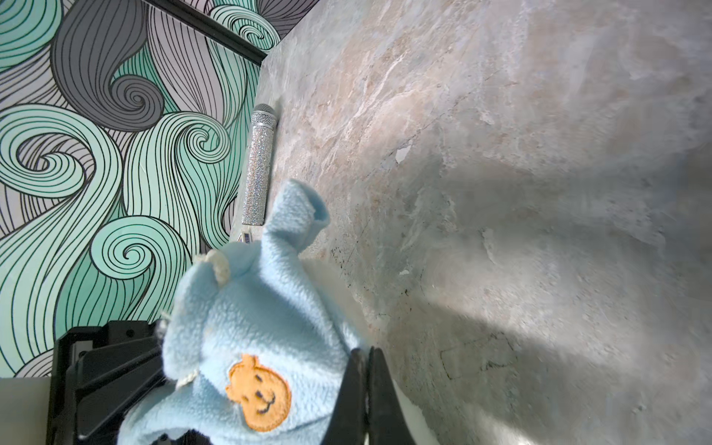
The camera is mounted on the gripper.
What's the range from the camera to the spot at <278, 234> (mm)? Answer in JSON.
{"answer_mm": 122}
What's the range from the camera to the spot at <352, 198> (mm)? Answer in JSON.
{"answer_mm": 306}
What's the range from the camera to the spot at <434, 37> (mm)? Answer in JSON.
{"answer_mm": 252}
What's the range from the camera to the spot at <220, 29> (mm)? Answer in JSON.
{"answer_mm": 639}
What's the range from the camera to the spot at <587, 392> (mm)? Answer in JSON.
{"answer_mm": 134}
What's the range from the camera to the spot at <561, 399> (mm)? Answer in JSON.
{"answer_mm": 142}
